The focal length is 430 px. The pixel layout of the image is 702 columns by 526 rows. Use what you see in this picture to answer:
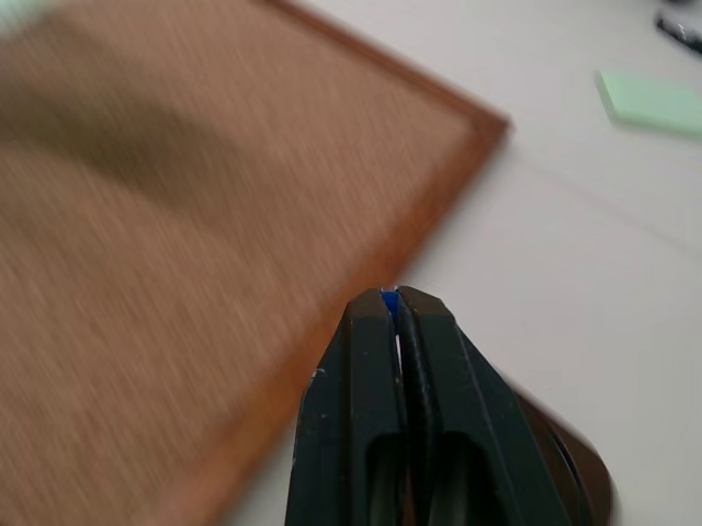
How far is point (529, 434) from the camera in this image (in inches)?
2.40

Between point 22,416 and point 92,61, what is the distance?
171 millimetres

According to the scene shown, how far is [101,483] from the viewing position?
0.410 ft

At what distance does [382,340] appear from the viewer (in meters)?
0.073

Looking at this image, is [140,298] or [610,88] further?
[610,88]

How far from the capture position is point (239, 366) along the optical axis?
15.0cm

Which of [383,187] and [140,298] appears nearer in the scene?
[140,298]

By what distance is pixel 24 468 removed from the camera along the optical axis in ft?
0.405

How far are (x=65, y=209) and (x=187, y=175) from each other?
4.9cm

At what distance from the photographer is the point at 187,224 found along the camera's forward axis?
0.573 feet

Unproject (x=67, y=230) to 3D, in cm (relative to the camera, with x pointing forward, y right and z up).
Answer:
(16.4, -10.7, 1.3)

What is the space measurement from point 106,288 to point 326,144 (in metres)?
0.117

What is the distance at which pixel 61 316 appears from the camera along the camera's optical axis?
14.8cm

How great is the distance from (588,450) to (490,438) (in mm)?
123

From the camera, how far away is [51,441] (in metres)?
0.128

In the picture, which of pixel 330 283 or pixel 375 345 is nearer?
pixel 375 345

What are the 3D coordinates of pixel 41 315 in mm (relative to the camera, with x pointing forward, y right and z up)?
(147, -105, -18)
